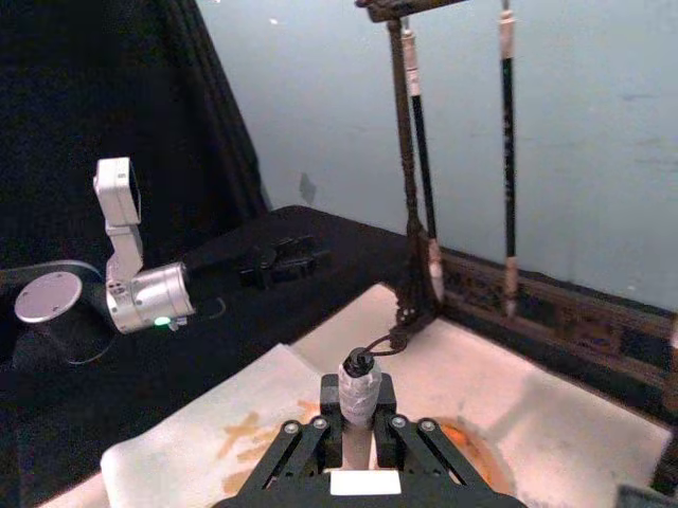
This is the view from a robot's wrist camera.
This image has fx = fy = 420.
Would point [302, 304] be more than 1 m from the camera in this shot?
No.

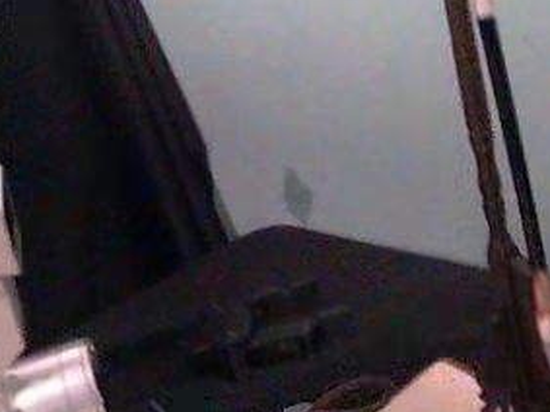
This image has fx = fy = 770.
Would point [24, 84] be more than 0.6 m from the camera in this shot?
Yes.

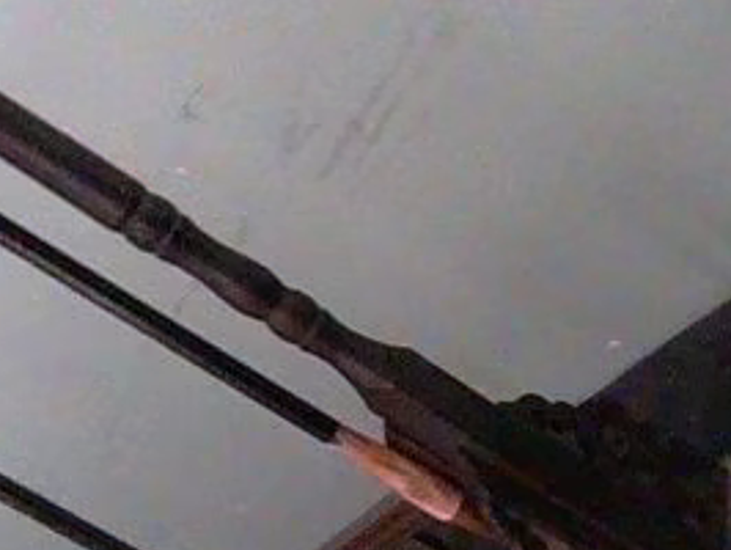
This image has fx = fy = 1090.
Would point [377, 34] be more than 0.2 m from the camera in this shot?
Yes.

